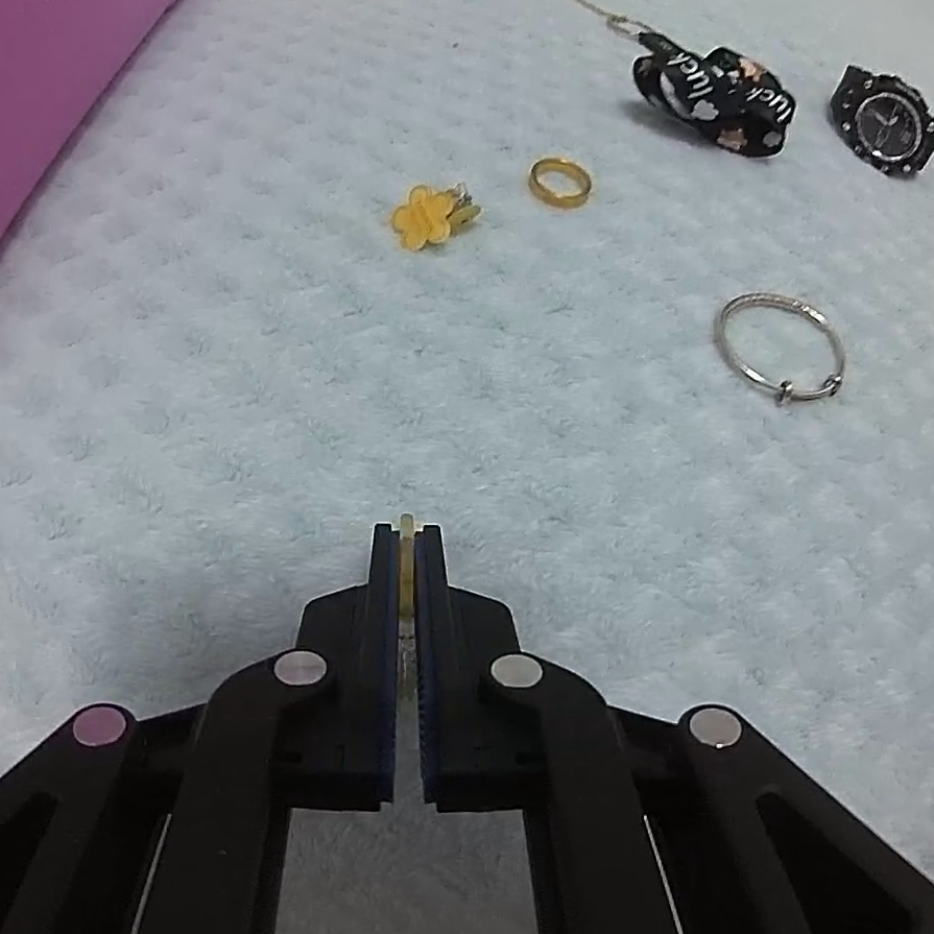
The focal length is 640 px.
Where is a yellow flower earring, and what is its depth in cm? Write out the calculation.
Location: (432, 214)
Edges: (400, 236), (465, 187)
Apparent span = sqrt((465 - 400)^2 + (236 - 187)^2) = 81 px
Physical span ≈ 2.5 cm
Distance from the camera = focal length * physical span / apparent span = 640 * 2.5 / 81 = 19.8 cm
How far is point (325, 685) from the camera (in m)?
0.071
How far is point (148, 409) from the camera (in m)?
0.154
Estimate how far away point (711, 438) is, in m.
0.160
